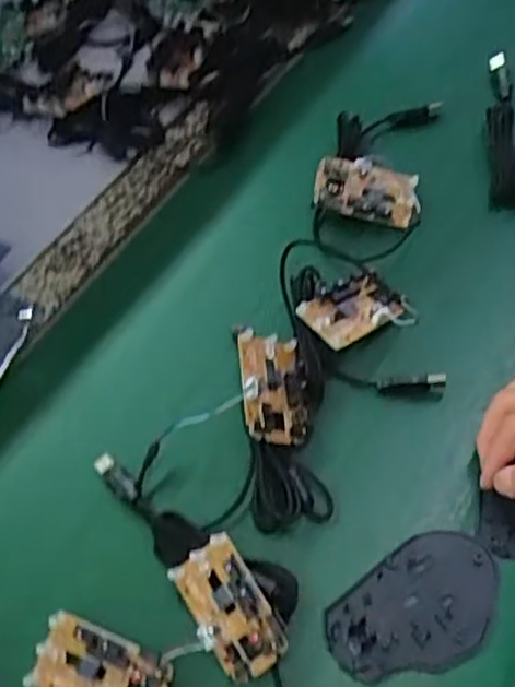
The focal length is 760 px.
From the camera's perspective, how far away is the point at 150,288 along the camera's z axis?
62.6cm

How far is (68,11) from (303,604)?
636 millimetres

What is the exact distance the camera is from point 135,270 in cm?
62.4

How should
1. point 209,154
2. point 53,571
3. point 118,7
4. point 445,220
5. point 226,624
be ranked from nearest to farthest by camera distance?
1. point 226,624
2. point 53,571
3. point 445,220
4. point 209,154
5. point 118,7

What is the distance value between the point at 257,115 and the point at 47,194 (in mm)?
198

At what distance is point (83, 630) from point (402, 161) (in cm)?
41.7

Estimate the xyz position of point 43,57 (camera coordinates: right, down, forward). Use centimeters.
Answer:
(-20.3, -27.5, 78.1)

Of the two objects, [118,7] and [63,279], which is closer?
[63,279]

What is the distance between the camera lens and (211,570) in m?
0.452

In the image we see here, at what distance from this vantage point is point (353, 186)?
59.8 centimetres

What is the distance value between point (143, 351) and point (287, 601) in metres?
0.241

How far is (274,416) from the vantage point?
19.43 inches

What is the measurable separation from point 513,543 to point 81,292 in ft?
1.199

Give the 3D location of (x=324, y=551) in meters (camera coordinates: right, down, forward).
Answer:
(0.042, 0.131, 0.468)

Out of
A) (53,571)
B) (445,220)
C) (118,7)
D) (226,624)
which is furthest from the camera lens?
(118,7)

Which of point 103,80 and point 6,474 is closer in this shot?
point 6,474

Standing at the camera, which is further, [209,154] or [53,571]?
[209,154]

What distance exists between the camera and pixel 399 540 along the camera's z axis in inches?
18.26

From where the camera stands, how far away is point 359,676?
0.424 m

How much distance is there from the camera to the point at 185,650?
0.438 m

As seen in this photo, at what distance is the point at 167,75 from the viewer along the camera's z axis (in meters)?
0.690

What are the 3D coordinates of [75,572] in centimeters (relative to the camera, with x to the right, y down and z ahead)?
(-12.5, 16.1, 53.8)

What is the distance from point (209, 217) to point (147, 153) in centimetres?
7.4
